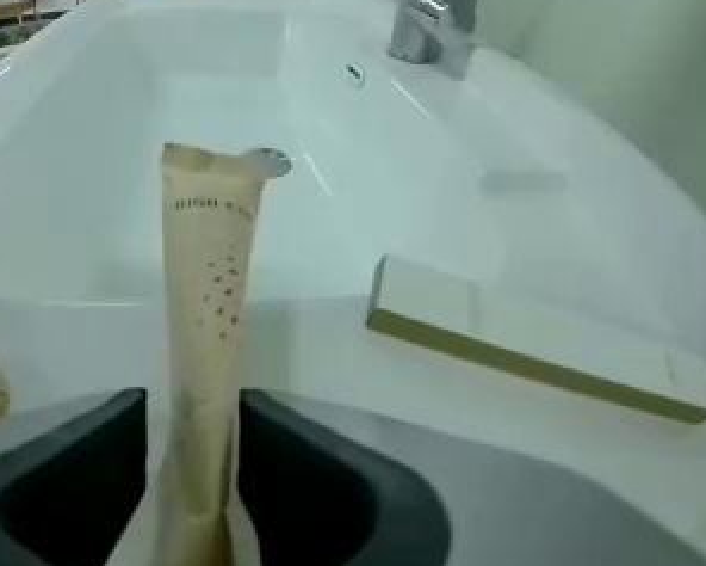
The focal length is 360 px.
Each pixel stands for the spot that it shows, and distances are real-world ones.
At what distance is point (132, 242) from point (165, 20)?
445mm

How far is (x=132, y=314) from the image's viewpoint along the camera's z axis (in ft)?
0.422

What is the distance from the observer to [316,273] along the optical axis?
353 mm

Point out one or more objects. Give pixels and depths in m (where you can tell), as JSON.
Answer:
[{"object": "tan paper toothbrush packet", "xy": [206, 278]}, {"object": "flat white bar", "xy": [535, 340]}, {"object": "chrome faucet", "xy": [413, 20], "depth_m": 0.340}]

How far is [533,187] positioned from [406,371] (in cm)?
17.8

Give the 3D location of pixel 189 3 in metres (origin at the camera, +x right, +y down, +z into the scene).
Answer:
(-0.250, -0.492, 0.467)

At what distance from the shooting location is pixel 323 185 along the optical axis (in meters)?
0.430

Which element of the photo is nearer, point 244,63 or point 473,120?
point 473,120

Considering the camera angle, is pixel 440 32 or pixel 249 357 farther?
pixel 440 32

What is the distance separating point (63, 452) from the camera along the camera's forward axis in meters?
0.058

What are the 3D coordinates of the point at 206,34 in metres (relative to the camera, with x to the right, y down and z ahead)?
(-0.224, -0.429, 0.491)

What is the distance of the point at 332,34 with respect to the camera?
0.428 meters

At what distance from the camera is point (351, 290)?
0.348 metres

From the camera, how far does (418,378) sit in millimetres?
155

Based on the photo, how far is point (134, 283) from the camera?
279 mm

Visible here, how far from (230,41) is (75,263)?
505 millimetres

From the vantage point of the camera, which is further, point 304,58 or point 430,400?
point 304,58

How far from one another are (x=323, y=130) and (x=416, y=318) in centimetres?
36.1
